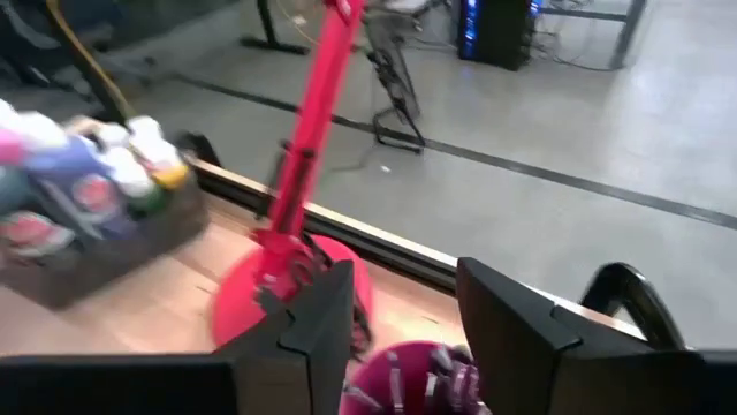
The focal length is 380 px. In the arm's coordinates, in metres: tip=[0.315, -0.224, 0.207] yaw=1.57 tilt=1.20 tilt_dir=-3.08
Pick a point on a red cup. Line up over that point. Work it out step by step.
Red cup: at (410, 375)
Going straight down, the gripper lands at: (427, 408)
Offset right in the image ≈ -0.007 m
Offset up in the image ≈ 0.015 m
Image right, in the arm's axes = (cos(yaw), sin(yaw)) = (cos(1.57), sin(1.57)) = (0.001, 1.000)
Image up, in the arm's axes = (-sin(yaw), cos(yaw)) = (-1.000, 0.001)
Move = offset right * image right + offset up * image up = -0.007 * (0.001, 1.000) + 0.015 * (-1.000, 0.001) = (-0.015, -0.007) m
Goal = tip + move = (0.315, -0.224) + (-0.015, -0.007) = (0.300, -0.231) m
Distance to move = sqrt((-0.015)^2 + (-0.007)^2) = 0.017 m
Already lined up (within 0.02 m)? 0.017 < 0.02, so yes
